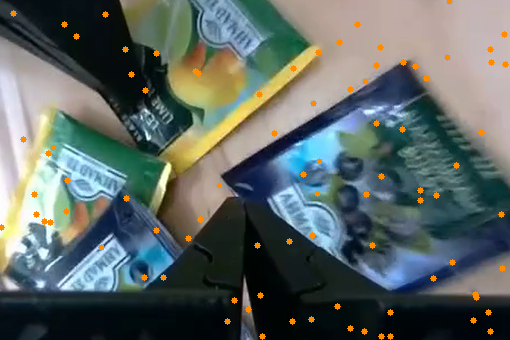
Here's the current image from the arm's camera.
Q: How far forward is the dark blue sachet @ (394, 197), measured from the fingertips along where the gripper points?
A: Around 0.3 inches
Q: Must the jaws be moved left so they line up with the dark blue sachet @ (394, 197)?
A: No
